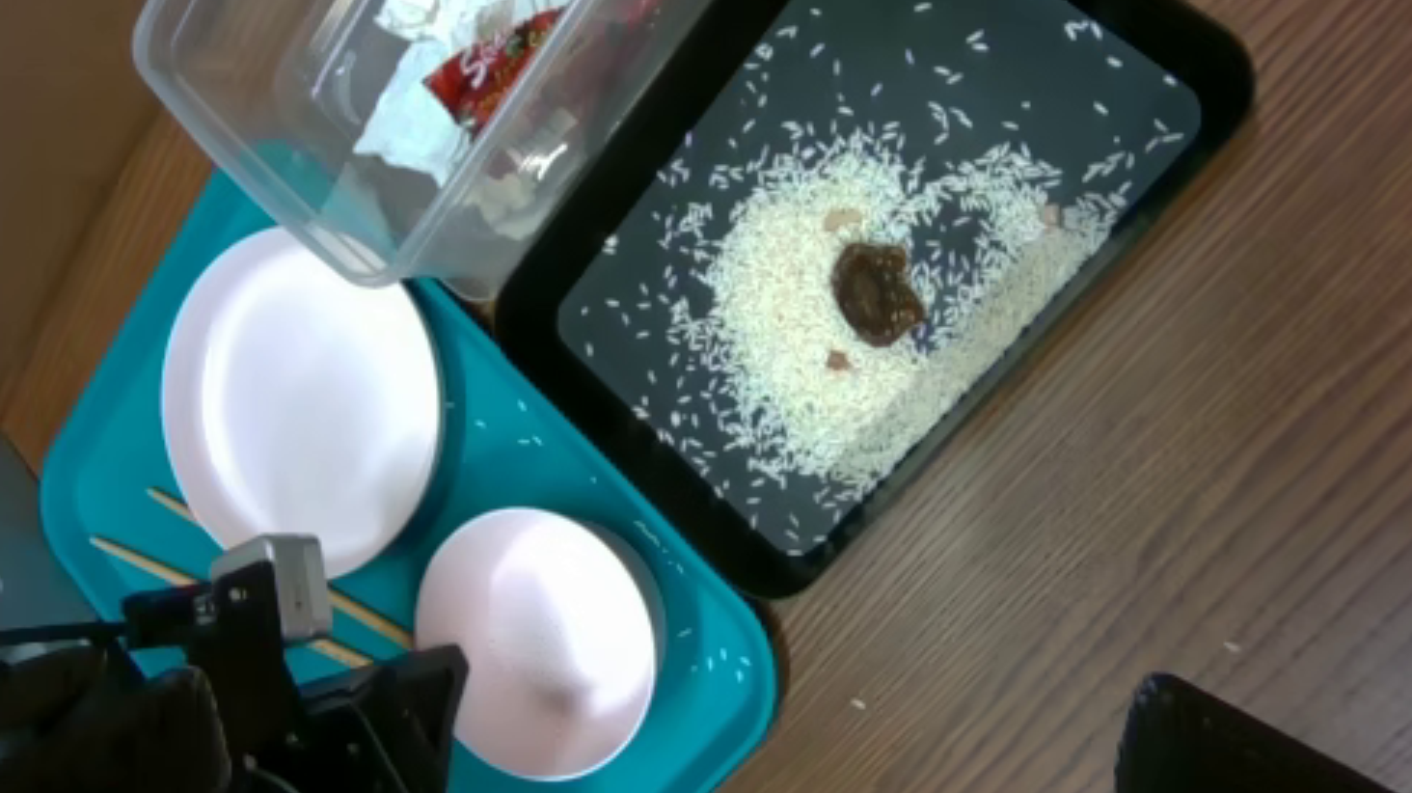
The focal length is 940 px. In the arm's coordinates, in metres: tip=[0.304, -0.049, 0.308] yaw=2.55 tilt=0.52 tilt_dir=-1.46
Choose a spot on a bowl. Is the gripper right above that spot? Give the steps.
Bowl: pixel (536, 597)
Going straight down, the gripper lands at: (936, 436)
Error right in the picture: about -0.185 m
Error up in the picture: about -0.085 m
Picture right, in the arm's axes = (cos(yaw), sin(yaw)) = (cos(2.55), sin(2.55)) = (-0.830, 0.558)
Picture up, in the arm's axes = (-sin(yaw), cos(yaw)) = (-0.558, -0.830)
Move = error right * picture right + error up * picture up = -0.185 * (-0.830, 0.558) + (-0.085) * (-0.558, -0.830) = (0.201, -0.033) m
Goal = tip + move = (0.304, -0.049) + (0.201, -0.033) = (0.505, -0.082) m
Distance to move = sqrt(0.201^2 + (-0.033)^2) = 0.204 m
Lined up (within 0.02 m)? 0.204 >= 0.02, so no
